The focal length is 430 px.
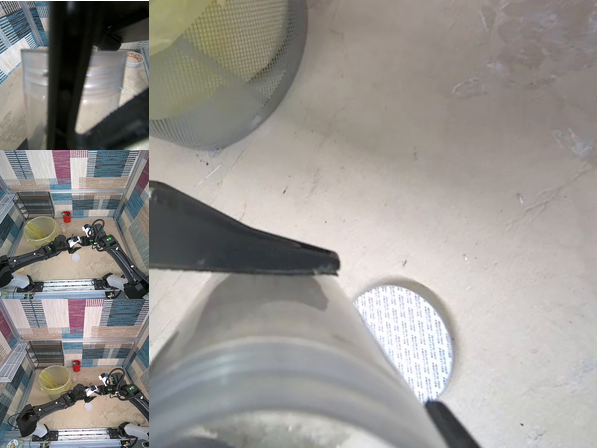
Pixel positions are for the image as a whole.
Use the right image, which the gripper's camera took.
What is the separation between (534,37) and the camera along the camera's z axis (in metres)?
0.346

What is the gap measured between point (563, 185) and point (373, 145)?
0.137 m

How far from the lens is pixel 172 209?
0.370 feet

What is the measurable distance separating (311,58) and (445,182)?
0.552 feet

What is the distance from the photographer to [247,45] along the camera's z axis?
33.0cm

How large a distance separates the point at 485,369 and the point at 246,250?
249mm

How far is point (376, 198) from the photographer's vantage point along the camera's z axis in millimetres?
368

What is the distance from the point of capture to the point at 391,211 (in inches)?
14.29

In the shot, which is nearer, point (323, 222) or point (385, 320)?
point (385, 320)

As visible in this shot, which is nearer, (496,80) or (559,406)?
(559,406)

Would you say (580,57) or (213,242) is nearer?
(213,242)

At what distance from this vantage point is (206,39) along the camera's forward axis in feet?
0.943

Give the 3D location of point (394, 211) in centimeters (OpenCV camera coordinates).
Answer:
(1.3, -1.1, 36.2)

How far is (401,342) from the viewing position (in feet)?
1.133

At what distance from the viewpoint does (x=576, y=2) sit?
0.341 metres

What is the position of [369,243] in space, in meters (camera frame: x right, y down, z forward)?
(-0.006, 0.014, 0.365)

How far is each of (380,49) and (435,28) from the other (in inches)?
1.85
